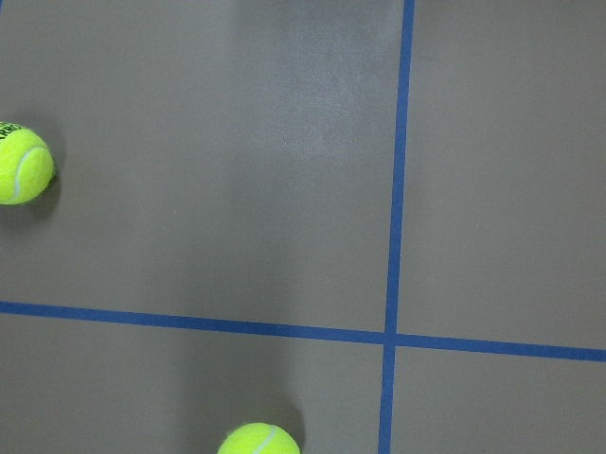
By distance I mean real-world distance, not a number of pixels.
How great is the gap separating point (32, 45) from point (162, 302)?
0.279m

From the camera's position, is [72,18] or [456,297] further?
[72,18]

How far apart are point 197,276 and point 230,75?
19.1 centimetres

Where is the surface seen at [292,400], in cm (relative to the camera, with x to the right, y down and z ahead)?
(-0.9, 14.9, 37.1)

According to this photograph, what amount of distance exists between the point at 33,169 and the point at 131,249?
0.328ft

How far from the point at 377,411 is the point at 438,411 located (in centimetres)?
5.2

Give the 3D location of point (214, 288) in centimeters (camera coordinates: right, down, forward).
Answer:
(-7.8, 5.5, 38.5)

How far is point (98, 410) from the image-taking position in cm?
37.2

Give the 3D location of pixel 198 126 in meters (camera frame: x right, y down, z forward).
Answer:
(-0.097, -0.092, 0.406)

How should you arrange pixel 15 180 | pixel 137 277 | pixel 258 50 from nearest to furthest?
pixel 15 180, pixel 137 277, pixel 258 50

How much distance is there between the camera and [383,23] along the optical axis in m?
0.418

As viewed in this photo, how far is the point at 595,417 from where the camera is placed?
366 mm

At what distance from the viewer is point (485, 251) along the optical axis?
0.387 m

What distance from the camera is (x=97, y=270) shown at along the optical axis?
38.8 centimetres

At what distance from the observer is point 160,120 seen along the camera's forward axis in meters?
0.407

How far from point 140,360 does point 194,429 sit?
0.075 m

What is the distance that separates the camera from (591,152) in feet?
1.306

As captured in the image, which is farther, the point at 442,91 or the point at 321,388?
the point at 442,91

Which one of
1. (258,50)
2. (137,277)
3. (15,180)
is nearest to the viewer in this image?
(15,180)

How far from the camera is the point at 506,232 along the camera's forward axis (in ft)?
1.275

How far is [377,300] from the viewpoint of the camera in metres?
0.382

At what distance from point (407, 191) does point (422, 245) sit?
0.050 m
